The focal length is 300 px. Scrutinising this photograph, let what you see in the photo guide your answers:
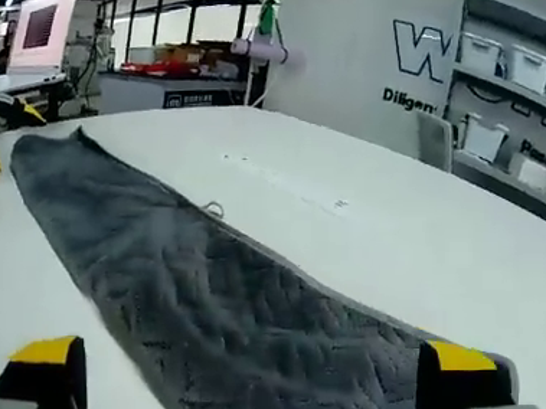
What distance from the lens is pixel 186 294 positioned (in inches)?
8.01

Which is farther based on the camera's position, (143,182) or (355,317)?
(143,182)

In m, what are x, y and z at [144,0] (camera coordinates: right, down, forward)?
(-2.268, -3.716, 4.199)

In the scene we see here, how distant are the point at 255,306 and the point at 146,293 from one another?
3.10 inches

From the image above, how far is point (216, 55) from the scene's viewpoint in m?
2.442

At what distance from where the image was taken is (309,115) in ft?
8.794

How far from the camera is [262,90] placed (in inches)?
108.30

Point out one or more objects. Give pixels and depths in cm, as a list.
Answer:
- towel (209, 304): 20.1 cm
- monitor (39, 23): 51.3 cm

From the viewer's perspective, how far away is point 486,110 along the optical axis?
186.9 cm

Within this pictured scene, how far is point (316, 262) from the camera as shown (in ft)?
0.997

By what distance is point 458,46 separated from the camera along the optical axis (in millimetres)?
1492

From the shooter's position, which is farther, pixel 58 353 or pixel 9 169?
pixel 9 169

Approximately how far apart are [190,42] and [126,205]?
4380 mm

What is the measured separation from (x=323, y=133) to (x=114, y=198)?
781mm

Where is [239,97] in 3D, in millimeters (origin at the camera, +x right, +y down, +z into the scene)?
(-294, -979, 2621)

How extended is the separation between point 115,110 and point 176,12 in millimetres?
2550

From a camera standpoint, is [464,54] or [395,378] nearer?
[395,378]

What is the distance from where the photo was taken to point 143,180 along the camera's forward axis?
0.360 m
